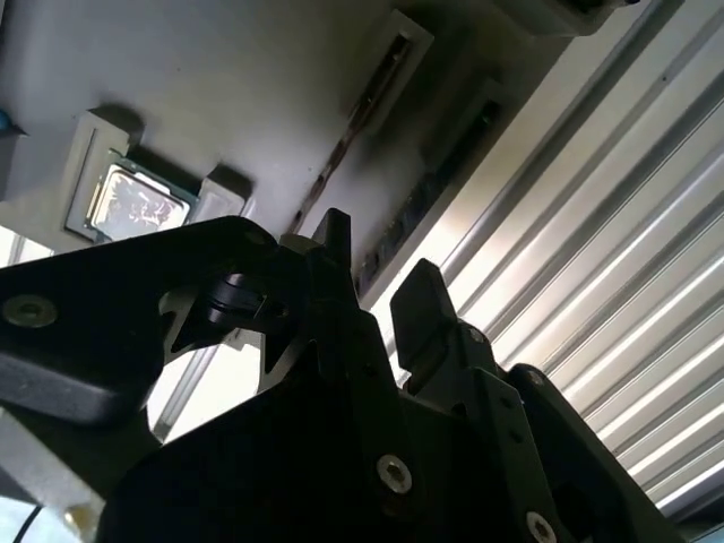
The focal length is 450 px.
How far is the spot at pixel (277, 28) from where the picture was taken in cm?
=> The camera sees the spot at pixel (277, 28) at a depth of 15.3 cm.
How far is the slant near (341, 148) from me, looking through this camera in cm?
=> From where the picture was taken, the slant near (341, 148) is about 17.1 cm away.
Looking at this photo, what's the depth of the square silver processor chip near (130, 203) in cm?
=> Seen from the camera, the square silver processor chip near (130, 203) lies at a depth of 17.4 cm.
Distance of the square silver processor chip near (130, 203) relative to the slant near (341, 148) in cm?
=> Taking depth into account, the slant near (341, 148) and the square silver processor chip near (130, 203) are 8.5 cm apart.
